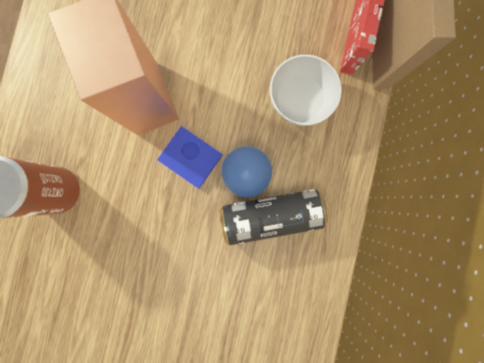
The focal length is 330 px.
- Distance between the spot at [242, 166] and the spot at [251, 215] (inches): 2.4 inches
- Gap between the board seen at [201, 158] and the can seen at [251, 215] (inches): 1.7 inches
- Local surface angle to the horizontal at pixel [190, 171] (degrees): 0°
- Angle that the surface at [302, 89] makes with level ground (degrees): 0°
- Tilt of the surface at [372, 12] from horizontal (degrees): 0°
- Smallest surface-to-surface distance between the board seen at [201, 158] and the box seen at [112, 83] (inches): 0.5 inches
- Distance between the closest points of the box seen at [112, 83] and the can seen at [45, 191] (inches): 4.0 inches
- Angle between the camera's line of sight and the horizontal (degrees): 87°
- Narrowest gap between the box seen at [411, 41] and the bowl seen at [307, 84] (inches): 2.4 inches
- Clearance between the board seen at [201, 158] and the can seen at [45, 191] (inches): 4.5 inches
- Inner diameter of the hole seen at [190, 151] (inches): 1.0 inches
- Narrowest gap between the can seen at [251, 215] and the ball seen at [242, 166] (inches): 0.2 inches
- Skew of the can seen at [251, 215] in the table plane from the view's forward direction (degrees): 81°
